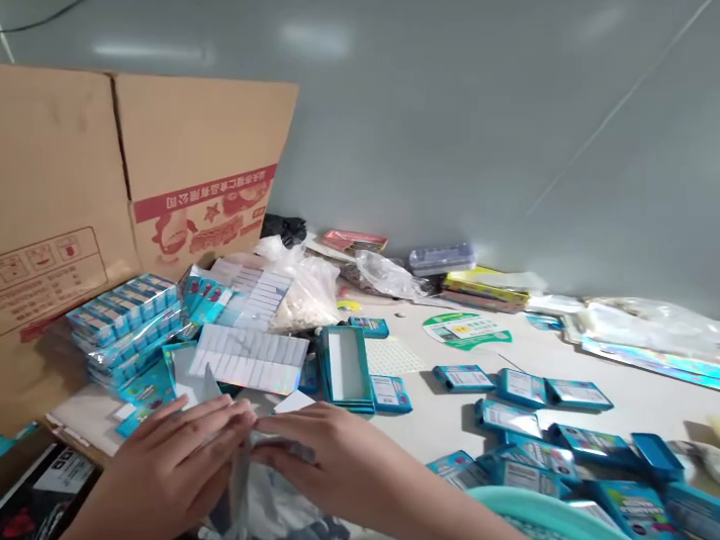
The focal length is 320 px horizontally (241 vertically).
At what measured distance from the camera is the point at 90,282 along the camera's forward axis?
440 millimetres

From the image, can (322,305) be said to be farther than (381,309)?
No

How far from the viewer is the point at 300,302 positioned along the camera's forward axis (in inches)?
33.43

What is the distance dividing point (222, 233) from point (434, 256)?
28.08 inches

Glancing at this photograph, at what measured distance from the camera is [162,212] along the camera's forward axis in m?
0.549

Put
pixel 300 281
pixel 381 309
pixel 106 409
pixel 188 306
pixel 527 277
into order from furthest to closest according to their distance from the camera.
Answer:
pixel 527 277 > pixel 381 309 > pixel 300 281 > pixel 188 306 > pixel 106 409

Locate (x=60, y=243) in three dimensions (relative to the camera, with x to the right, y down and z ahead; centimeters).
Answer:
(-42.3, -6.4, 35.7)

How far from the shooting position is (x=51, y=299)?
0.367 metres

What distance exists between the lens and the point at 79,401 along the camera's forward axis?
1.560 ft

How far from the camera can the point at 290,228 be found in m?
1.243

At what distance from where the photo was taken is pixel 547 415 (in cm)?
83.4

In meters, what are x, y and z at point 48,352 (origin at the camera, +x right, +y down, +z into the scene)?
(-0.532, 0.185, 0.392)

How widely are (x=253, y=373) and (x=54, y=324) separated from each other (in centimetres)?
42.6

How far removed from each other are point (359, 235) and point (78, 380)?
43.73 inches

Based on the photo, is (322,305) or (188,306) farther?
(322,305)

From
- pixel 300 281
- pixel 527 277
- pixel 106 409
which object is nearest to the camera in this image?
pixel 106 409

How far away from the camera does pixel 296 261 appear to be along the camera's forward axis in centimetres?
88.6

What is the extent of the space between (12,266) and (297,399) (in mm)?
607

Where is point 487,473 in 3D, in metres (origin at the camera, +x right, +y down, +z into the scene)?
(0.220, 0.479, 0.629)

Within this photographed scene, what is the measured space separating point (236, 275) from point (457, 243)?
771mm

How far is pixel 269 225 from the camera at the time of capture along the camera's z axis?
1198 mm

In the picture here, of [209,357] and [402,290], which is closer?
[209,357]

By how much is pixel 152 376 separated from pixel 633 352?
1.248 m
